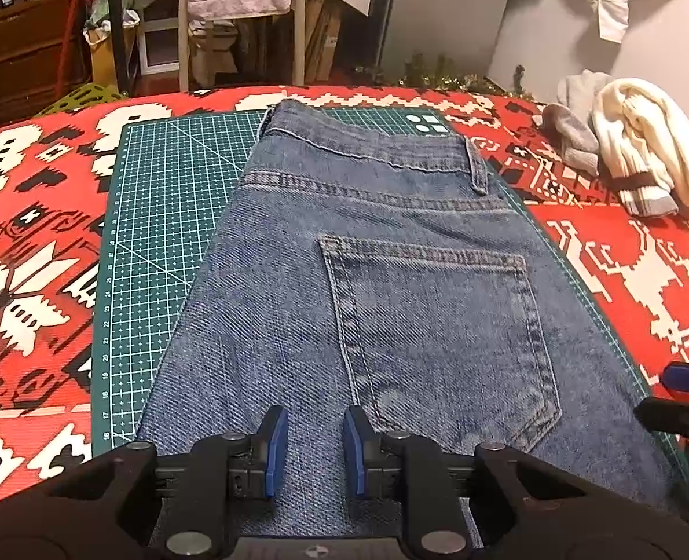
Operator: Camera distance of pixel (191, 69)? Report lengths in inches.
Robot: Close to 57.8 inches.
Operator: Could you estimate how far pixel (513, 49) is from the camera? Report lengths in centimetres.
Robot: About 156.4 centimetres.
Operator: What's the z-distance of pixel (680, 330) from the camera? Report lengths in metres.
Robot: That's 0.258 metres.
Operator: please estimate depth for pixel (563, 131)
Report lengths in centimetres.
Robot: 38.7 centimetres from the camera.
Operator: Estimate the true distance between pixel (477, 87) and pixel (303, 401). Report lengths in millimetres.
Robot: That's roughly 1680 millimetres.
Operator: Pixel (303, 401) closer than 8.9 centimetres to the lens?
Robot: no
